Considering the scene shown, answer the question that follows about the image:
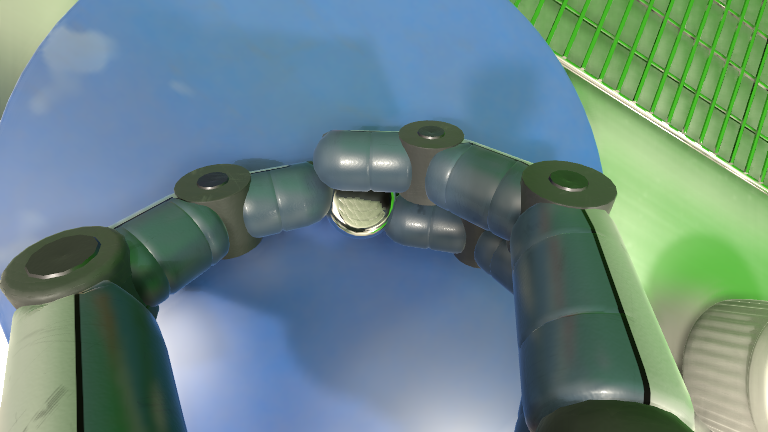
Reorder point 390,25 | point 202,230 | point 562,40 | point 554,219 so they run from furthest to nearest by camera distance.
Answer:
point 562,40
point 390,25
point 202,230
point 554,219

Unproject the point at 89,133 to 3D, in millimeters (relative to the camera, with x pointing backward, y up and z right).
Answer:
(-111, 23, -83)

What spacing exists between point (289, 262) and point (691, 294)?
255 mm

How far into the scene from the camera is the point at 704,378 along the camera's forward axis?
226 millimetres

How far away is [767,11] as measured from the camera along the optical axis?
282 millimetres

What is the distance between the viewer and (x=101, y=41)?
0.114 meters

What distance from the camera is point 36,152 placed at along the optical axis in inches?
4.26

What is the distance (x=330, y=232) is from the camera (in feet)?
0.407

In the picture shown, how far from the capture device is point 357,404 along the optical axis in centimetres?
12.3

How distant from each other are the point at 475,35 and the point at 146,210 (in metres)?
0.120

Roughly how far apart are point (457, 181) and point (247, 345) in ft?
0.256

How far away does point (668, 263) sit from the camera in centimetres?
24.4

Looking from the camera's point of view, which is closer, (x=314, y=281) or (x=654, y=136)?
(x=314, y=281)

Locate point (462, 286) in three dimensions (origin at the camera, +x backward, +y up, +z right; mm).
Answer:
(-134, -24, 26)

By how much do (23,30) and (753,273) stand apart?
428 mm

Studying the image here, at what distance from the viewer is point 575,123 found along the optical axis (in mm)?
151

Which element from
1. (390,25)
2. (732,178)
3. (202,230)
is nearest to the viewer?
(202,230)

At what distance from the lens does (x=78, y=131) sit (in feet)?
0.363

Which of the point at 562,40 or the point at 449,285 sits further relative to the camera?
the point at 562,40

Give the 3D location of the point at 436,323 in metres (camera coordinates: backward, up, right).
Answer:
(-0.131, -0.035, 0.017)

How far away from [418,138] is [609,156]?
196 millimetres

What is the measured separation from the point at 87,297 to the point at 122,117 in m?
0.067

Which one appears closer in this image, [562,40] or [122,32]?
[122,32]
